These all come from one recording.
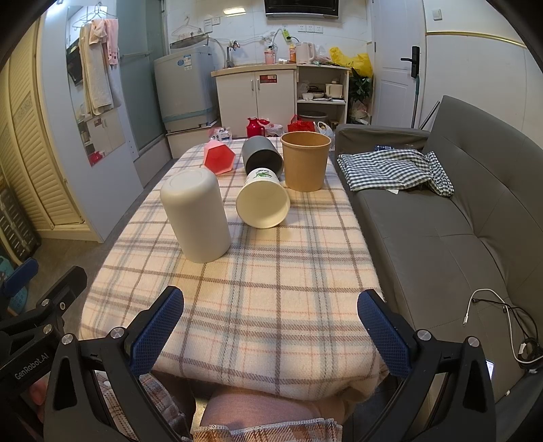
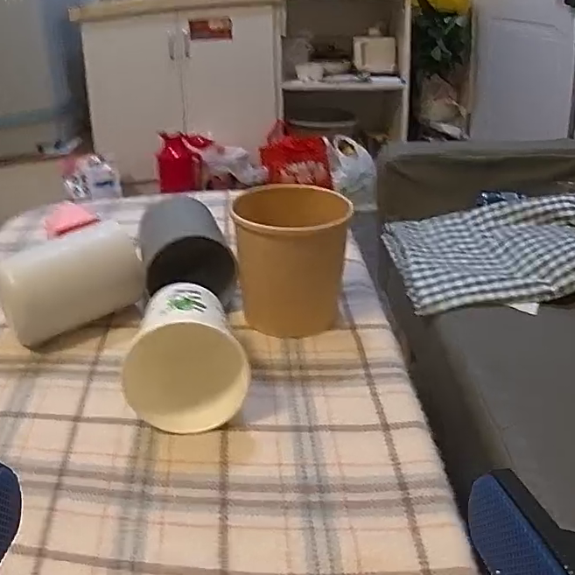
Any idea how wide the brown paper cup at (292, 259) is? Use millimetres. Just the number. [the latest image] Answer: 74
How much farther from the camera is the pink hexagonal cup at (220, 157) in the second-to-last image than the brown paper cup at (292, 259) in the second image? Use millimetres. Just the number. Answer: 60
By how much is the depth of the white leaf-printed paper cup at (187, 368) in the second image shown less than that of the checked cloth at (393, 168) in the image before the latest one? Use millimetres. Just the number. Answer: 471
